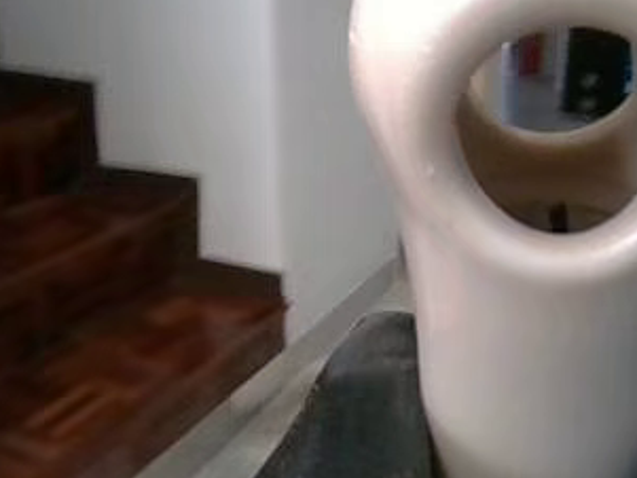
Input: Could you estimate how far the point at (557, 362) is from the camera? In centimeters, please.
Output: I'd estimate 6.0 centimeters.
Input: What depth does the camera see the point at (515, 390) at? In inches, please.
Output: The camera is 2.4 inches from the point at (515, 390).
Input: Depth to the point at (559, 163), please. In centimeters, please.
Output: The camera is 6.9 centimeters from the point at (559, 163).
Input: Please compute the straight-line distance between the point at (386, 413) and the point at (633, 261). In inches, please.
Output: 0.9 inches or so.
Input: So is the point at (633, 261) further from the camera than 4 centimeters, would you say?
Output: Yes
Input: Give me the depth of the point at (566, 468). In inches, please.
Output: It's roughly 2.6 inches from the lens.
